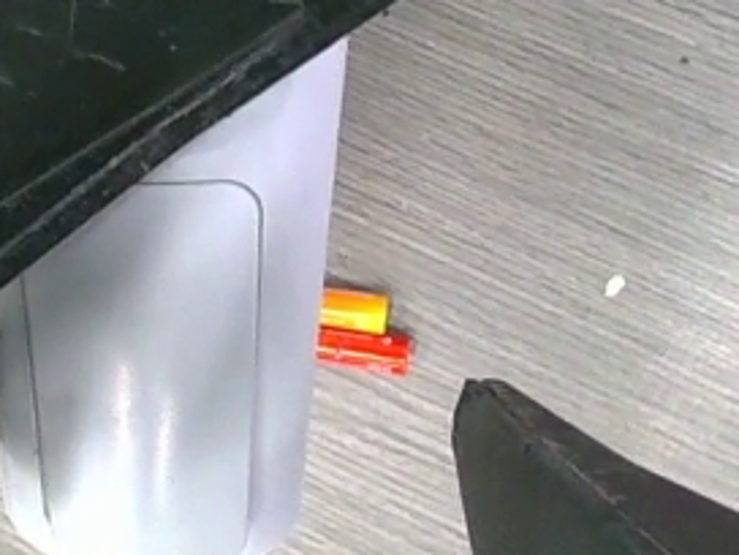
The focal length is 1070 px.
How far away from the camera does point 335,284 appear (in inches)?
11.38

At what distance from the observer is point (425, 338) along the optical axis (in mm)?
290

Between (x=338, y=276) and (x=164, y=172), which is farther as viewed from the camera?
(x=338, y=276)

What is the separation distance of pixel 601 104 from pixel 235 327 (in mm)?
171

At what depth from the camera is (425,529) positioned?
0.986 ft

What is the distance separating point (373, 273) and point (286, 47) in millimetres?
192

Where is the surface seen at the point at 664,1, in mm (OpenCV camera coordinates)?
(70, -67, 268)

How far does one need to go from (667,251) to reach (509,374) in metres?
0.050

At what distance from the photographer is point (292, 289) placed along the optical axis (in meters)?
0.130

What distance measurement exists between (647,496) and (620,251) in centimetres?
18.3

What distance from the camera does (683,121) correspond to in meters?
0.273

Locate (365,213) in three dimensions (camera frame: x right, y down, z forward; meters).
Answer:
(-0.002, -0.017, 0.284)

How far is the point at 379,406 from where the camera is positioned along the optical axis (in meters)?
0.295

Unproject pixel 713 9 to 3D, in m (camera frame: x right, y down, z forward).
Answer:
(0.081, -0.064, 0.267)

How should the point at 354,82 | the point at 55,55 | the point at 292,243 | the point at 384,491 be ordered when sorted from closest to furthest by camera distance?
1. the point at 55,55
2. the point at 292,243
3. the point at 354,82
4. the point at 384,491

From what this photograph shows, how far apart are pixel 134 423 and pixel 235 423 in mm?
13

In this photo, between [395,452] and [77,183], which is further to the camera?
[395,452]

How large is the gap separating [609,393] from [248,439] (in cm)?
16.9

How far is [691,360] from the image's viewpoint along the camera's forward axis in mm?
285

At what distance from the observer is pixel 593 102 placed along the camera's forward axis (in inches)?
10.79

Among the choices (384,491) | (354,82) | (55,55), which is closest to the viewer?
(55,55)

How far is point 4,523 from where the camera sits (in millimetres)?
313

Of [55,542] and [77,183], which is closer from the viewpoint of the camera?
[77,183]
